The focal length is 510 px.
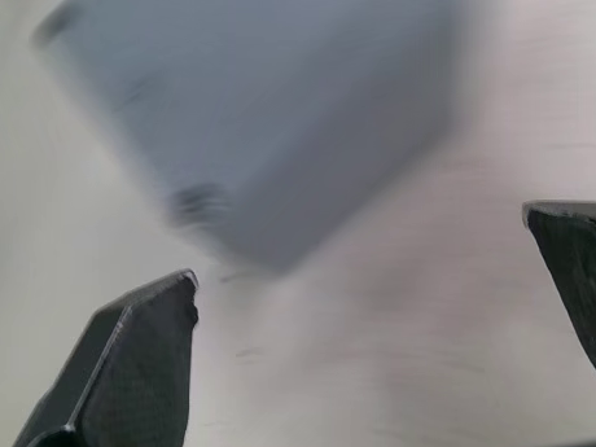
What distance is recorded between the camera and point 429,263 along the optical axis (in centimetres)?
13.0

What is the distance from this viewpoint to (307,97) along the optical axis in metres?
0.092

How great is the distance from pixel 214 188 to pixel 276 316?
0.055 m

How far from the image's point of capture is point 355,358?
127mm

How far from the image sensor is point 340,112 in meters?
0.096

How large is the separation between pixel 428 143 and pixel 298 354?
0.216ft

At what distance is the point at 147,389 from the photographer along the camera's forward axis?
79 millimetres

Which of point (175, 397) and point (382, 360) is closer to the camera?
point (175, 397)

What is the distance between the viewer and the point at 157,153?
0.093 metres

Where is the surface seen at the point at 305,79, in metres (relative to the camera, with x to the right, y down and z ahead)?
(0.001, -0.026, 0.094)

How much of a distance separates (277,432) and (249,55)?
0.086 meters

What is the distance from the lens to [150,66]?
10.2 cm

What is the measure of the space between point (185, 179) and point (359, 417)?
0.236 ft

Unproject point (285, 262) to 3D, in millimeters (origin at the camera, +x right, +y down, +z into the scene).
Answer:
(-3, 10, 130)

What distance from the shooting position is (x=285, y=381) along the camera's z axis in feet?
0.416

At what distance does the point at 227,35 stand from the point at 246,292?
0.217 feet

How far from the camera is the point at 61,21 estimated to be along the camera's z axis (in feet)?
0.361

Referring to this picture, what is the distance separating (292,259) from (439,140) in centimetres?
5.2

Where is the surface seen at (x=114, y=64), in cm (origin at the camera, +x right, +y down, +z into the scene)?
(-3.7, -3.2, 10.4)

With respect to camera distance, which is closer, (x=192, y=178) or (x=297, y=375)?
(x=192, y=178)
